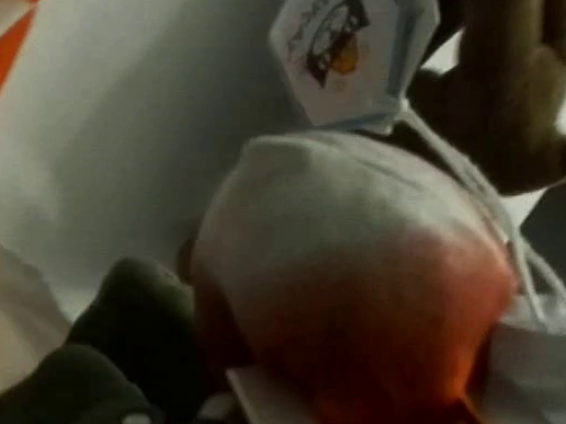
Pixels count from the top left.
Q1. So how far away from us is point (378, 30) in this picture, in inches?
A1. Approximately 10.8 inches.

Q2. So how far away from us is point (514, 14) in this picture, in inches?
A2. Approximately 11.7 inches.

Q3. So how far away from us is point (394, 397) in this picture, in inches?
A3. Approximately 4.8 inches.

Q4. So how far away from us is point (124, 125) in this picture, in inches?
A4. Approximately 13.1 inches.

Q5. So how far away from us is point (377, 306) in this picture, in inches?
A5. Approximately 4.8 inches.

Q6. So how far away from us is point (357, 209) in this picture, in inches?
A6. Approximately 5.1 inches.

